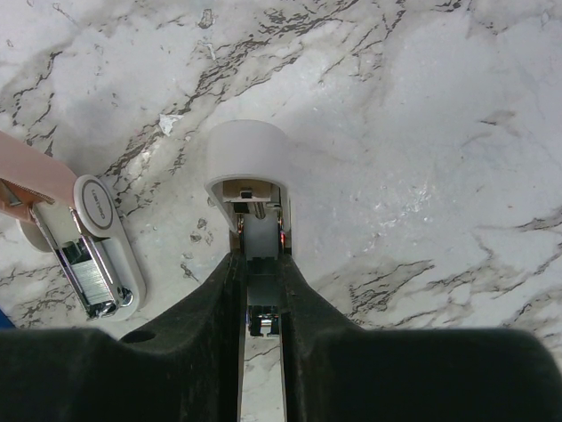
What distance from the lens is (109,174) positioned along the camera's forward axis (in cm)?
16.5

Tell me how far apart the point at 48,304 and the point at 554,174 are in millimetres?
235

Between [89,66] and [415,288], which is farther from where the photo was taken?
[415,288]

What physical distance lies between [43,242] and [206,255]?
0.215 feet

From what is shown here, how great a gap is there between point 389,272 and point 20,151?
0.151 metres

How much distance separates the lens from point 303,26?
0.497 feet

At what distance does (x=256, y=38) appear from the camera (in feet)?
0.501

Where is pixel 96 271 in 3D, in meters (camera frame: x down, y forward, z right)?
(0.025, 0.157, -0.076)

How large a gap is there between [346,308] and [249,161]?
0.107 metres

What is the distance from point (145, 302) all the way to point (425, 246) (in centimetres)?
13.1

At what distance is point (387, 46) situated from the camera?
153 mm

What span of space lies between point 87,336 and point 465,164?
0.540ft

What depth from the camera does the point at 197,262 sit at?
0.174 metres

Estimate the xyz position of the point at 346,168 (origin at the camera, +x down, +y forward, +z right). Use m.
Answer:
(-0.018, 0.164, 0.028)

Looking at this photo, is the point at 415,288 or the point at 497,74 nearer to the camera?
the point at 497,74

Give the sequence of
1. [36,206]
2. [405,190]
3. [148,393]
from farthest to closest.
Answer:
[405,190] > [36,206] > [148,393]

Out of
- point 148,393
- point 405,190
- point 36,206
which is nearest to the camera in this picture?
point 148,393

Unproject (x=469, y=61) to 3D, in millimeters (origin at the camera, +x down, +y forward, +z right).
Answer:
(-60, 155, 75)

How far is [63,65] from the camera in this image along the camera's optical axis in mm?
155

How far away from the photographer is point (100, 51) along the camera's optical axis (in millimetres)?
153

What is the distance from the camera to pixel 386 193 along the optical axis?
0.548ft

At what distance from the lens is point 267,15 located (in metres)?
0.151
